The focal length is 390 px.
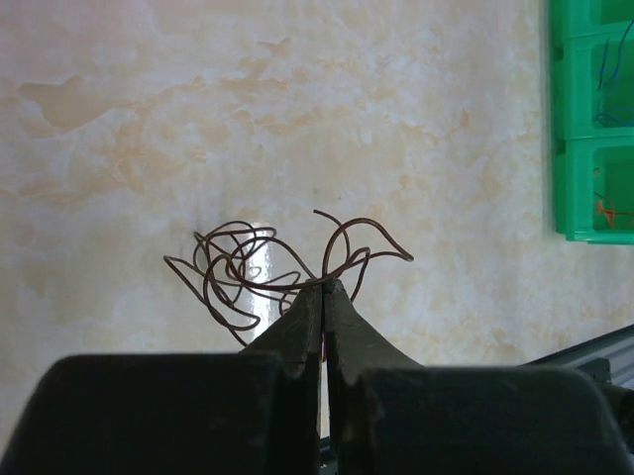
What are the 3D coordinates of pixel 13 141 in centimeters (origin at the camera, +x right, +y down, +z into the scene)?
(-16.6, -5.2, 20.5)

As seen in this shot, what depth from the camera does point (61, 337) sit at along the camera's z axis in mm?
216

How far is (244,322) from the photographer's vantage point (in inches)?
10.73

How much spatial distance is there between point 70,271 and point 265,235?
122 millimetres

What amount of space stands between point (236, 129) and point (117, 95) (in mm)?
75

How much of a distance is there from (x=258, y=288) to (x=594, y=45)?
0.485 meters

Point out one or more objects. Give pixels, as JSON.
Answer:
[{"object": "cables", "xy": [253, 269]}]

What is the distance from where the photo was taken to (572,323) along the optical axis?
0.514 m

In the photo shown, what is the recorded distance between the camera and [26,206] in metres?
0.208

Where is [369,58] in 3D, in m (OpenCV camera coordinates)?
(0.042, -0.156, 0.336)

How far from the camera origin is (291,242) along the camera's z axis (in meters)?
0.293

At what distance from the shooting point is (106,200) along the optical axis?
22.8cm

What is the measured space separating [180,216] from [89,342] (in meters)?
0.091

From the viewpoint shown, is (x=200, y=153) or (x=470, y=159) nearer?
(x=200, y=153)

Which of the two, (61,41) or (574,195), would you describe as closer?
(61,41)

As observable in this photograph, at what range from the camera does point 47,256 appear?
21.3 centimetres

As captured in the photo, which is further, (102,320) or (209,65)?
(209,65)

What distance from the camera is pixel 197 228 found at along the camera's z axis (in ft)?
0.841
